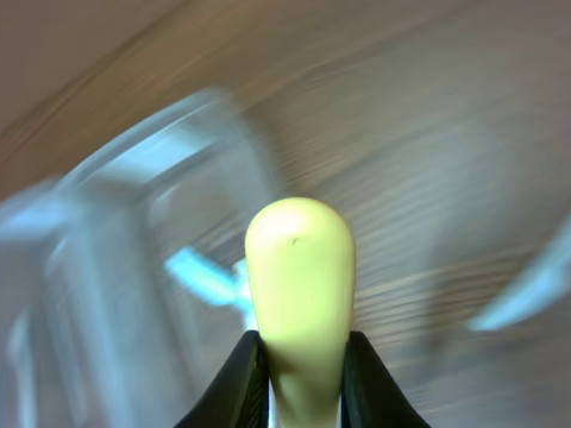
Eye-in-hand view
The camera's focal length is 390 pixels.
In the real scene, the spot at pixel x=98, y=171 and the spot at pixel x=416, y=263 are separated by 12.2 inches, point to point.
Looking through the camera, the spot at pixel x=416, y=263 is about 13.1 inches away.
Seen from the camera, the spot at pixel x=425, y=43 lies at a depth of 13.3 inches.
Going straight from the spot at pixel x=425, y=43 to the spot at pixel x=409, y=222 covers 6.4 inches.
